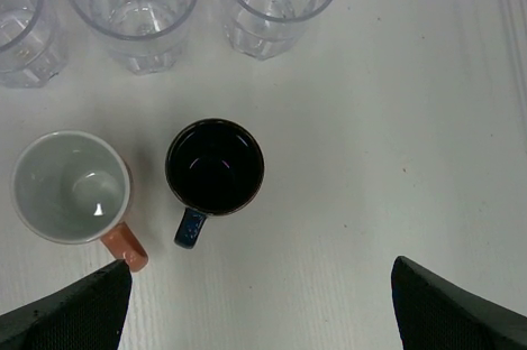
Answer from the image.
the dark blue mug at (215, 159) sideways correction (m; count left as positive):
+0.035
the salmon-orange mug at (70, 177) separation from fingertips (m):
0.230
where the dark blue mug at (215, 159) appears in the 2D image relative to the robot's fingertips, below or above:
above
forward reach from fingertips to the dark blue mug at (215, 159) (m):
0.169
